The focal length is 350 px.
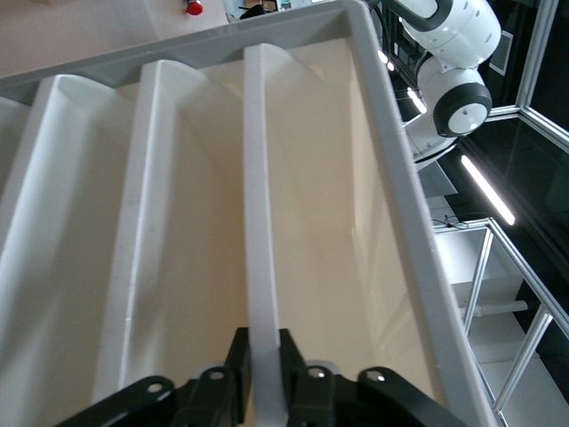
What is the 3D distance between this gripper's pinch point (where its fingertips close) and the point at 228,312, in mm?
85

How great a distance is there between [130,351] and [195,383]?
6.4 cm

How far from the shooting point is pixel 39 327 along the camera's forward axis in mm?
192

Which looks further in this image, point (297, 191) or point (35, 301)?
point (297, 191)

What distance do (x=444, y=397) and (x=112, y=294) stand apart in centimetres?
15.3

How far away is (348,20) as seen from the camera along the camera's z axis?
0.21 metres

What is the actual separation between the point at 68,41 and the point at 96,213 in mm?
245

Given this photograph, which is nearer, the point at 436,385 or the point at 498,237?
the point at 436,385

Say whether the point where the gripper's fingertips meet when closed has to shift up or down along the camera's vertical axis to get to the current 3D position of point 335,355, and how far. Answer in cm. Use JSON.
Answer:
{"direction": "down", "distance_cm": 7.0}

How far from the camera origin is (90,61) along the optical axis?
0.23 meters

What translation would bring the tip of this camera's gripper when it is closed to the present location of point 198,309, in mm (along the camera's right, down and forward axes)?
(-46, -4, 54)

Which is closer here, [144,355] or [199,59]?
[144,355]

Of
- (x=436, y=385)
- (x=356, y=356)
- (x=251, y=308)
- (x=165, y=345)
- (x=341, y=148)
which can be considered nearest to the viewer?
(x=436, y=385)

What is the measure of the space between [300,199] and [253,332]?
20.2cm

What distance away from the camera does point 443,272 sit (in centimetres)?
13.6

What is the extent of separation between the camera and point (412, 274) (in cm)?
13.8

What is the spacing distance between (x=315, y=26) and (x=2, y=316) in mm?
242

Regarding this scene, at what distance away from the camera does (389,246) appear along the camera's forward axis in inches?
6.58

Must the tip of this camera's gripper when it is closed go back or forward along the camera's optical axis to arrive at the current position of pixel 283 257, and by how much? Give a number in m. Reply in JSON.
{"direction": "forward", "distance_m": 0.053}

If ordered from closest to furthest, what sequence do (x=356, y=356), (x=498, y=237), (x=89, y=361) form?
1. (x=89, y=361)
2. (x=356, y=356)
3. (x=498, y=237)

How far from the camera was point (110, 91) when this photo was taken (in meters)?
0.24

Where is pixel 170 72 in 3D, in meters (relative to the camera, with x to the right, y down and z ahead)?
(-0.077, -0.096, 0.226)

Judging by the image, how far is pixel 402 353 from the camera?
175 millimetres

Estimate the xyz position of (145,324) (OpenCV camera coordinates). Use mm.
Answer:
(-72, 54, 174)

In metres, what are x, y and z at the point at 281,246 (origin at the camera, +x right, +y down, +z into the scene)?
(-0.004, 0.019, 0.217)

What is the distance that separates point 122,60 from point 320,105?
142 millimetres

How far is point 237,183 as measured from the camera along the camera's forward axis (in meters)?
0.29
